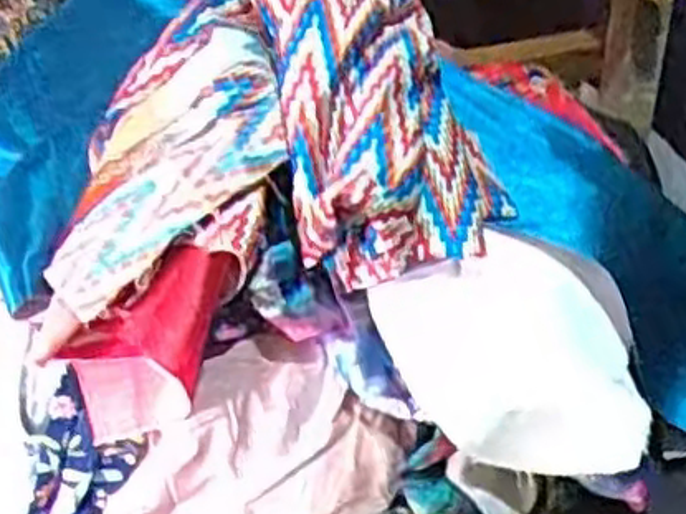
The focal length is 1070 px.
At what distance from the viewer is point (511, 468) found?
1.940ft

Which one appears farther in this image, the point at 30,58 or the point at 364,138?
the point at 30,58

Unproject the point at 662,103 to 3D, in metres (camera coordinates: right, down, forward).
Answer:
(0.341, -0.164, 1.157)

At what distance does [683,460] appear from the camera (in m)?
0.67

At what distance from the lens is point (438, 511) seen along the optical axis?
59.1 cm

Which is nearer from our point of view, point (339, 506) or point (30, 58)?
point (339, 506)

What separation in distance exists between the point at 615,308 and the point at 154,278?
0.910 feet

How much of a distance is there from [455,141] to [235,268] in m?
0.16

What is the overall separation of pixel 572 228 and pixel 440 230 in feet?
0.33

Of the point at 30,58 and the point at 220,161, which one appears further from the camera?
the point at 30,58

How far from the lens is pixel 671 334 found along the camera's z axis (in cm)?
68.1

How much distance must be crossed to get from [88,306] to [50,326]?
0.03m

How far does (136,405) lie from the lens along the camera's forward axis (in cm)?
63.5

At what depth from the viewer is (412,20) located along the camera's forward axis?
0.71m

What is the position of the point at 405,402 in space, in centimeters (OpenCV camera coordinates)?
(3.6, 8.4, 61.8)

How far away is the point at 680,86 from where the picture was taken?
1139mm

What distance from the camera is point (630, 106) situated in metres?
1.18

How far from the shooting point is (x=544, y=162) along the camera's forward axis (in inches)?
27.86

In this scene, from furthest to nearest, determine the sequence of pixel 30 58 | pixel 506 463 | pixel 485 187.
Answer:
pixel 30 58, pixel 485 187, pixel 506 463

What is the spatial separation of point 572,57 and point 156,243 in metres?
0.81

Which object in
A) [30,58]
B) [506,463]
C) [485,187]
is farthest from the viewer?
[30,58]

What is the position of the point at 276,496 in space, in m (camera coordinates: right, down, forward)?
(-0.039, 0.140, 0.617)

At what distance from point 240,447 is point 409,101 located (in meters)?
0.23
